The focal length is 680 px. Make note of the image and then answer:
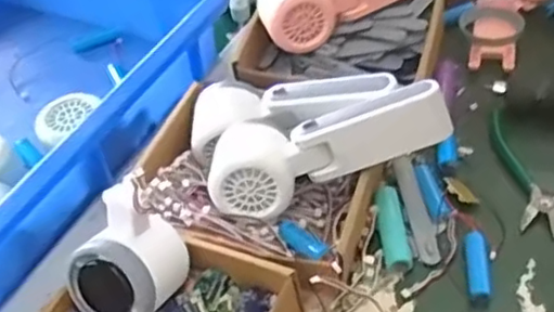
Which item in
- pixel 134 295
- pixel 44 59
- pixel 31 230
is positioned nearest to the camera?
pixel 134 295

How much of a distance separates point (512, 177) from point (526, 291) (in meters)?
0.103

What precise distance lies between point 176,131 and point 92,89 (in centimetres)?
18.3

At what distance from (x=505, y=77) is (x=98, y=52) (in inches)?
15.52

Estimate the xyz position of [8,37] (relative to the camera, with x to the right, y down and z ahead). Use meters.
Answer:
(-0.278, -0.123, 0.717)

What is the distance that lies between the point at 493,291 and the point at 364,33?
0.845ft

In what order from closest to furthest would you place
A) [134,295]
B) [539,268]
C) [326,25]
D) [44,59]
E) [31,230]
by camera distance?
[134,295] < [539,268] < [31,230] < [326,25] < [44,59]

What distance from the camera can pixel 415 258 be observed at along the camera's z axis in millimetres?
468

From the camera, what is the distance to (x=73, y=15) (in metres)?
0.720

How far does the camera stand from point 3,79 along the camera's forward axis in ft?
2.215

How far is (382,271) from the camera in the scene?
18.34 inches

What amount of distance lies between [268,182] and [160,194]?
77 mm

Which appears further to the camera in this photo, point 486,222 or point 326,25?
point 326,25

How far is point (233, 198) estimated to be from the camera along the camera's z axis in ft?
1.523

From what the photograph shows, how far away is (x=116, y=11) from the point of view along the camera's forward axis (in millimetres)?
702

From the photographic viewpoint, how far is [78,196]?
1.740 feet

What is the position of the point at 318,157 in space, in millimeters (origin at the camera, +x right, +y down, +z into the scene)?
(28, 1, 463)

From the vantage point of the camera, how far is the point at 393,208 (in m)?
0.492

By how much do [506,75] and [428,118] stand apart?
16.7 centimetres

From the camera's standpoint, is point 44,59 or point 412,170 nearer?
point 412,170

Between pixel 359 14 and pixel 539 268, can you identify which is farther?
pixel 359 14

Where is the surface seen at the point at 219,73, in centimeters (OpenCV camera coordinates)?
(-5.4, -7.8, 64.3)

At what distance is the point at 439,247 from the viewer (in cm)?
47.1
